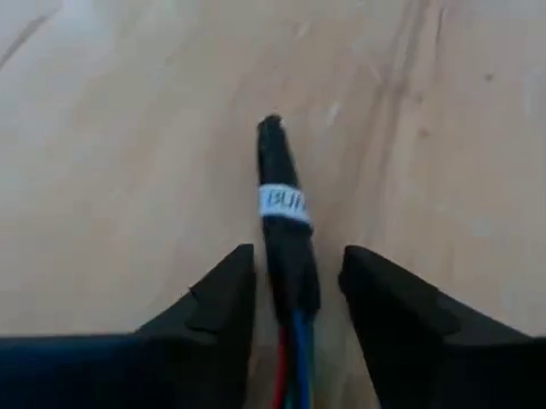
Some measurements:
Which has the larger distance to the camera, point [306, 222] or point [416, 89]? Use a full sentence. Comparing point [416, 89] and point [306, 222], the more distant object is point [416, 89].
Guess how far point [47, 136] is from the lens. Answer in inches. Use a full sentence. The scene depth at point [47, 136] is 5.0 inches.
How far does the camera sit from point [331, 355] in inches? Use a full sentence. The distance from the camera to point [331, 355] is 3.7 inches.
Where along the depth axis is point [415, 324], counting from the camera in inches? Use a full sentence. The estimated depth of point [415, 324] from the camera is 2.7 inches.
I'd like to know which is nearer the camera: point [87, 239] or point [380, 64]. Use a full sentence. For point [87, 239] versus point [380, 64], closer to the camera is point [87, 239].
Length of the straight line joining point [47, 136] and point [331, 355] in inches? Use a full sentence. Measured point to point, point [47, 136] and point [331, 355] are 4.6 inches apart.
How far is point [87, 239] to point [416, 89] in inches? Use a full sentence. Going straight from point [87, 239] to point [416, 89] covers 4.7 inches.
